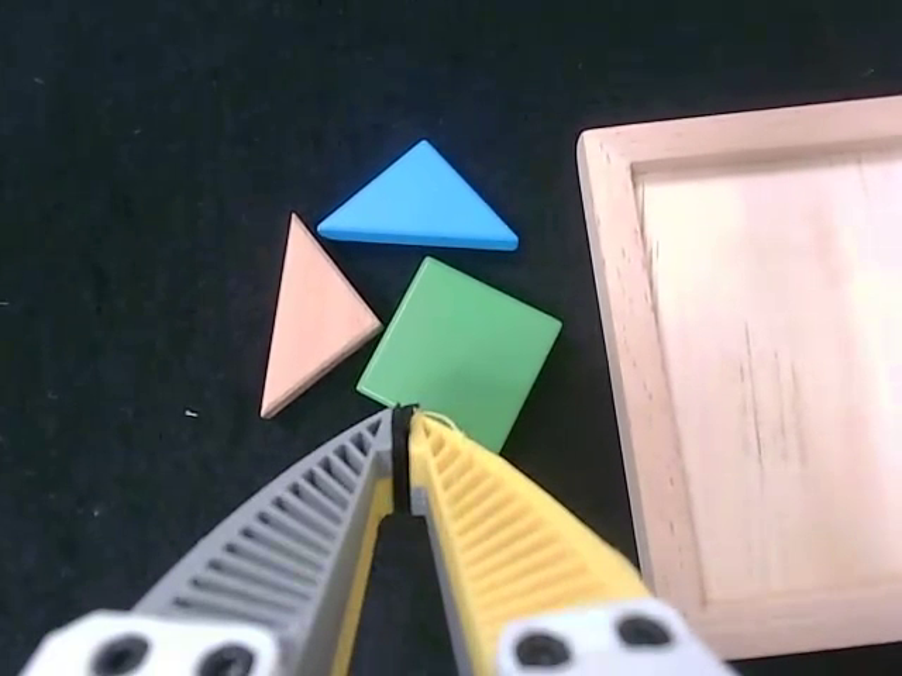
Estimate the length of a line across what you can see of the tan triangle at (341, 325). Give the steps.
Real size ≈ 2.4 cm
Edges: (275, 315), (378, 331)
Size in pixels = √((378 − 275)² + (331 − 315)²) = 104 px
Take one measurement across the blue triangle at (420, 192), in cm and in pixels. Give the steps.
Real size ≈ 2.5 cm
Edges: (417, 246), (423, 140)
Size in pixels = √((423 − 417)² + (246 − 140)²) = 106 px
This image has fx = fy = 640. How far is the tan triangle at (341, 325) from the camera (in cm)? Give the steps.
Depth = focal length × real size ÷ size in pixels = 640 × 2.4 ÷ 104 = 14.8 cm
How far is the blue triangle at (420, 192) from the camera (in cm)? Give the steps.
Depth = focal length × real size ÷ size in pixels = 640 × 2.5 ÷ 106 = 15.1 cm
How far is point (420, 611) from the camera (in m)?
0.143
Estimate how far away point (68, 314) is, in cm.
15.7
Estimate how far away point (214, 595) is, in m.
0.081
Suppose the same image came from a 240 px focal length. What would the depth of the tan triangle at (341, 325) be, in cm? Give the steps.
Depth = focal length × real size ÷ size in pixels = 240 × 2.4 ÷ 104 = 5.5 cm
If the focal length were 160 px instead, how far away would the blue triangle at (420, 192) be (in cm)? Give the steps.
Depth = focal length × real size ÷ size in pixels = 160 × 2.5 ÷ 106 = 3.8 cm
